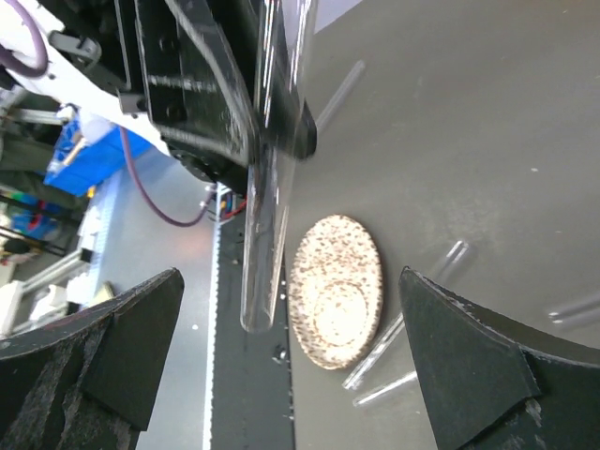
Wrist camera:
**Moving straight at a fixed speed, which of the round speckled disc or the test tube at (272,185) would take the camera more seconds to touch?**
The round speckled disc

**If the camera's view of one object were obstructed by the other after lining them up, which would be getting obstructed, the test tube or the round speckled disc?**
The round speckled disc

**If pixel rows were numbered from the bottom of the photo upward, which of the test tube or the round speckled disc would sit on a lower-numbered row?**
The round speckled disc

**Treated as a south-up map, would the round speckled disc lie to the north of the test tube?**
Yes

